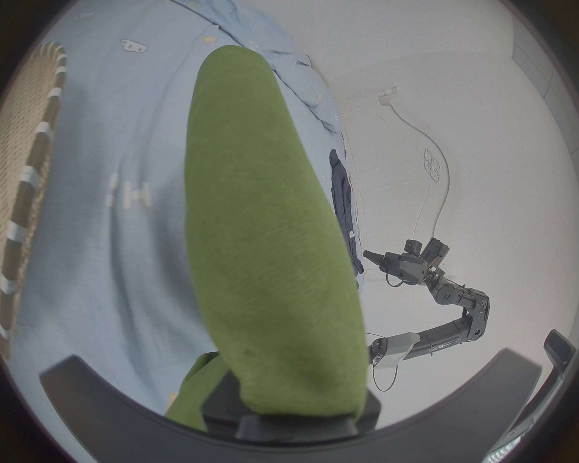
In the depth comparison of the spot at (183,249) and the spot at (319,165), the closer one is the spot at (183,249).
The distance between the lens and the spot at (396,226) is 33.3 inches.
The spot at (169,145) appears at a camera distance of 5.7 inches.
The depth of the spot at (381,335) exceeds that of the spot at (431,221) by 5.0 inches.
The depth of the spot at (363,148) is 38.1 inches.
As the crow flies, the spot at (363,148) to the spot at (396,226) is 23.0 inches.
